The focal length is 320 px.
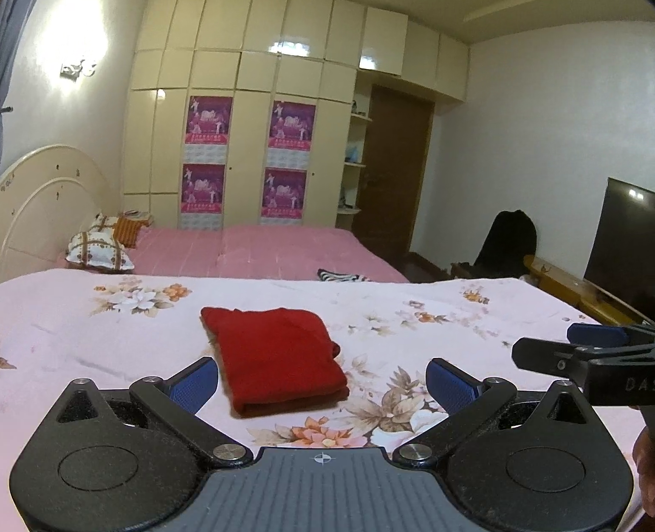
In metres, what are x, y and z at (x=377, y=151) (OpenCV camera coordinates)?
(0.564, -1.299, 3.465)

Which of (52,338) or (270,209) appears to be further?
(270,209)

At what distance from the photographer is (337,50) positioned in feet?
8.082

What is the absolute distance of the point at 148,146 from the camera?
231.3 centimetres

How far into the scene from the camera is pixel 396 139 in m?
3.481

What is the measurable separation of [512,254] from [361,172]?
1861 mm

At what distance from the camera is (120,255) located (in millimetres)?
1410

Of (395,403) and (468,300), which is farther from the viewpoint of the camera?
(468,300)

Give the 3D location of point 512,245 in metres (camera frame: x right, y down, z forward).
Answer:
(1.629, -0.208, 2.496)

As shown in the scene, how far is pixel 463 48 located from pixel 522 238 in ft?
7.445

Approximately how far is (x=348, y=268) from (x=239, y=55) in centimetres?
206.3

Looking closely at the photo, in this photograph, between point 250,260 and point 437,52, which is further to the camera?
point 437,52

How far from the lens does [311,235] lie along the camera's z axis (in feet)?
7.675

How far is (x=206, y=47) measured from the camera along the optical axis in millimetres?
2127

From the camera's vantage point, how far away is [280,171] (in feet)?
9.175

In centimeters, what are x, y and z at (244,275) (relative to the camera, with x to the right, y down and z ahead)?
(-39.6, 4.4, 151.3)

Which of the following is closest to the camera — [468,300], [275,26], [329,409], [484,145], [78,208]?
[329,409]

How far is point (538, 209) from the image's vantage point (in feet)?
7.686

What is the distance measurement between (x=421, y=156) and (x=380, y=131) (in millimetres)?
642

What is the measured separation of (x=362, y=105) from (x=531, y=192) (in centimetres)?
195.1

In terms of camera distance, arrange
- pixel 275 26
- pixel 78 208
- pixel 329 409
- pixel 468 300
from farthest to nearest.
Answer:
pixel 275 26, pixel 78 208, pixel 468 300, pixel 329 409

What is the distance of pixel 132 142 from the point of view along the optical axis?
2.248 m

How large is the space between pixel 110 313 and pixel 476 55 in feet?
12.875
